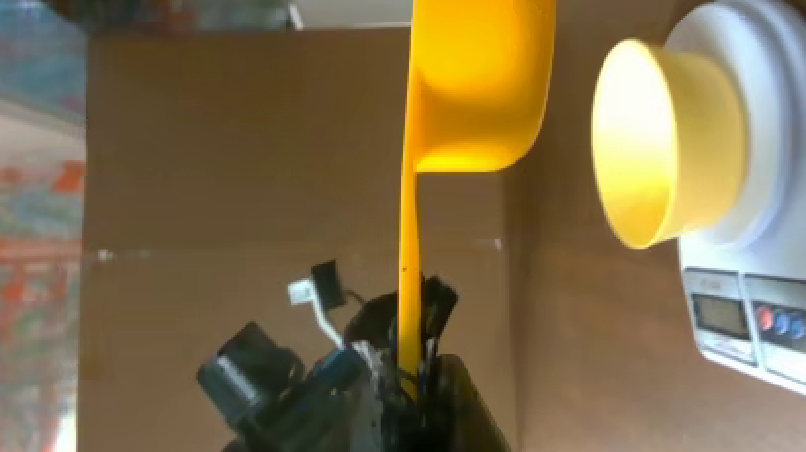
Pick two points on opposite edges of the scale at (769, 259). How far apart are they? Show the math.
Real size: about 21.7 cm
Edges: (696, 8), (753, 374)
Apparent size = sqrt((753 - 696)^2 + (374 - 8)^2) = 370 px
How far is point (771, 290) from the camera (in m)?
0.342
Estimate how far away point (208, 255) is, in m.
1.167
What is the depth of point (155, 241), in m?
1.168
